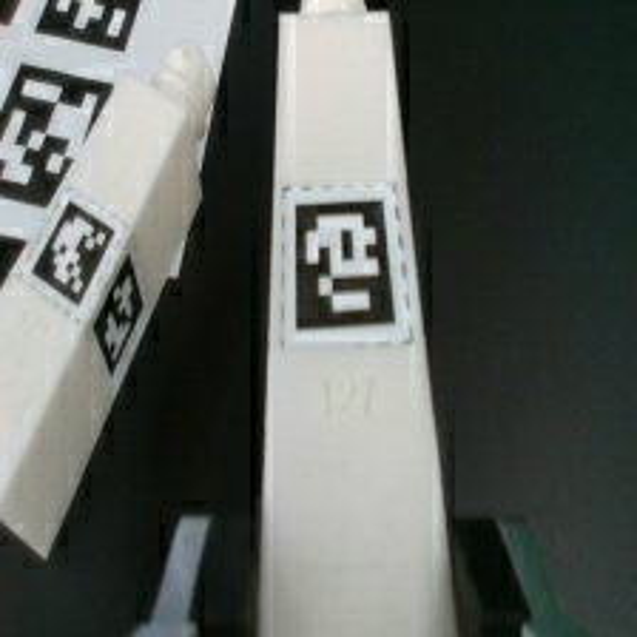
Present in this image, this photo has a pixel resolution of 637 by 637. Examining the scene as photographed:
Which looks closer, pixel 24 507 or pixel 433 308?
pixel 24 507

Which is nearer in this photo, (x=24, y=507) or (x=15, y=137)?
(x=24, y=507)

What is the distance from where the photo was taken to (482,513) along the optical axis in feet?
0.538

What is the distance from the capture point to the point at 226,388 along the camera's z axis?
173 mm

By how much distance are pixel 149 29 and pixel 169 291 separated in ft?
0.310

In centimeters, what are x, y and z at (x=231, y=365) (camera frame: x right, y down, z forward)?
(-3.6, 1.1, 17.6)

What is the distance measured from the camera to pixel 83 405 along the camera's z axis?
0.154m

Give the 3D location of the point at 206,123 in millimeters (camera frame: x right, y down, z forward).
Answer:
(-56, -51, 214)

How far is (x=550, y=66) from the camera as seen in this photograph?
0.245 metres

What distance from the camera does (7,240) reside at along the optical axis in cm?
18.7

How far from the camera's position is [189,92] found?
190mm

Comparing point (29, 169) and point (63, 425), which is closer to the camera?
point (63, 425)

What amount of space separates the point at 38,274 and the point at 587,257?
222mm

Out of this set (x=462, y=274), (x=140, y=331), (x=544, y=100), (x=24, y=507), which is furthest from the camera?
(x=544, y=100)

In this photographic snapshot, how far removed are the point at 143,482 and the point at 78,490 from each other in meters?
0.022

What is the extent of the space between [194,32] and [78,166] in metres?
0.088

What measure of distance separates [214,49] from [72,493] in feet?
0.451

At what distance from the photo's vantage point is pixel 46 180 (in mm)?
198

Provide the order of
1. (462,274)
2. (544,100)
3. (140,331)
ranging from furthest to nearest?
(544,100), (462,274), (140,331)

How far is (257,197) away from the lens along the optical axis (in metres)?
0.203

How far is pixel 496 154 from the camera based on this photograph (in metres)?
0.221

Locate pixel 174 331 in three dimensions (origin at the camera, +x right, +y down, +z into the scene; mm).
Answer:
(-59, 4, 179)

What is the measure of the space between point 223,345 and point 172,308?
2.3cm
